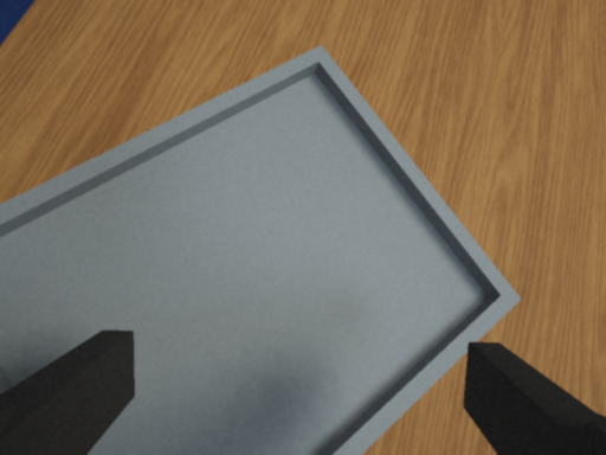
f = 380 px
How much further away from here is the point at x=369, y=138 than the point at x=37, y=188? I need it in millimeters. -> 44 millimetres
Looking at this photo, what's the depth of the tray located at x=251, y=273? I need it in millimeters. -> 171 millimetres
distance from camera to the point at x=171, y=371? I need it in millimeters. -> 154 millimetres
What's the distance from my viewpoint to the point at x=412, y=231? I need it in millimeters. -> 192 millimetres
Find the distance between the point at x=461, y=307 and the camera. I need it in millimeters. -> 186 millimetres
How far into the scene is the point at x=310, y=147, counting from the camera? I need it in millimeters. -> 193 millimetres
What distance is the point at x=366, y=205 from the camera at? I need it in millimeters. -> 191 millimetres
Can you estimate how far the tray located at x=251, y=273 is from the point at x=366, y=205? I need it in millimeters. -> 66 millimetres
